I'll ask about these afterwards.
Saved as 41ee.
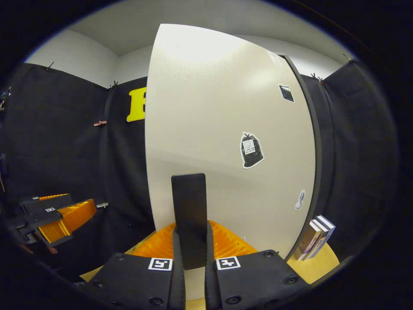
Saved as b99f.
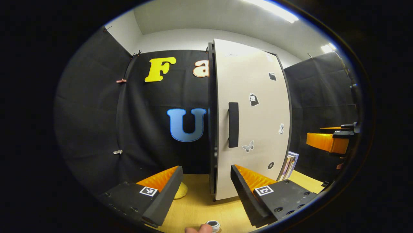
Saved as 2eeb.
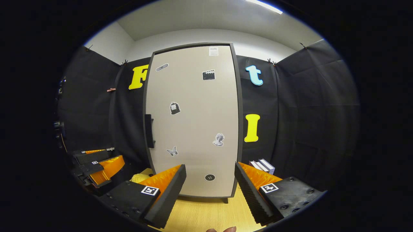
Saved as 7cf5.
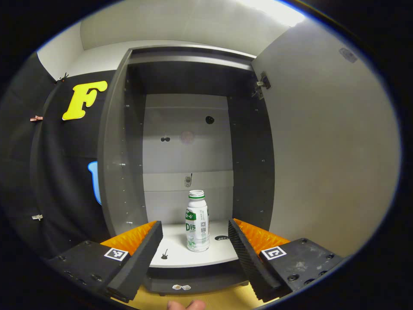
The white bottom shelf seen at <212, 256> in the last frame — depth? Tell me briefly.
Approximately 25.9 centimetres.
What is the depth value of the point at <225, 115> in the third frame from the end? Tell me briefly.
I'd estimate 30.3 centimetres.
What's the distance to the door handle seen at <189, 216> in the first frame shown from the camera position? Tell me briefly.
Approximately 12.0 centimetres.
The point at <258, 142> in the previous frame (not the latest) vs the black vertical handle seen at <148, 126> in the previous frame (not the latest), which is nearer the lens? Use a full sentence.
The black vertical handle seen at <148, 126> in the previous frame (not the latest) is nearer the lens.
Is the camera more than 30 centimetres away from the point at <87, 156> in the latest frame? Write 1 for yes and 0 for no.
1
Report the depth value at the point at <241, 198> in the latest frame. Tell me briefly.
That's 45.8 centimetres.
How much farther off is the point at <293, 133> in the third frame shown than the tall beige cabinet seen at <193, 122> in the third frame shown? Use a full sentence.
The point at <293, 133> in the third frame shown is 36.9 centimetres farther back.
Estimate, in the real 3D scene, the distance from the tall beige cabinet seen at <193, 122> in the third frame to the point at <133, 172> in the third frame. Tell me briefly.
Close to 106.4 centimetres.
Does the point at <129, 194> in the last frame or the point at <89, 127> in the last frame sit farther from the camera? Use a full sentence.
The point at <89, 127> in the last frame is the farther one.
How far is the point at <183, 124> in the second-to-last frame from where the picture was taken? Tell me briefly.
36.7 centimetres.
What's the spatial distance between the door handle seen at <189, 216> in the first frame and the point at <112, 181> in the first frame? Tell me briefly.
Just about 81.0 centimetres.
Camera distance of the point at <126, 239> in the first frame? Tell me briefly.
68.4 centimetres, roughly.
